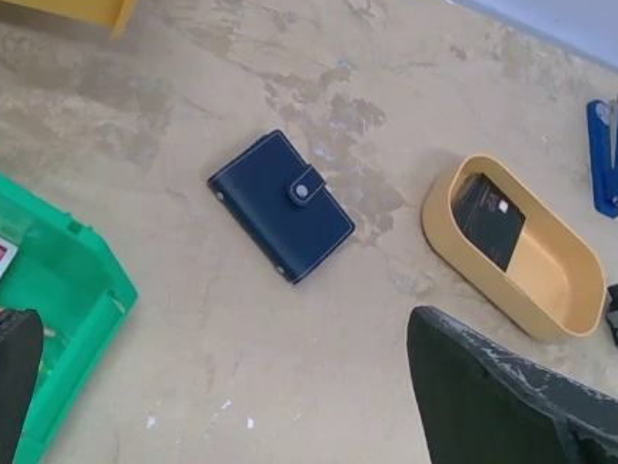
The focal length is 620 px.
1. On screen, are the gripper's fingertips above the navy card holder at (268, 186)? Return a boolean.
False.
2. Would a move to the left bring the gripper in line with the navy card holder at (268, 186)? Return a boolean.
False
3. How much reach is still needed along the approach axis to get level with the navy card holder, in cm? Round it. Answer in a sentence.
In the pointing direction, the distance still to close between the jaws and the navy card holder is 26 centimetres.
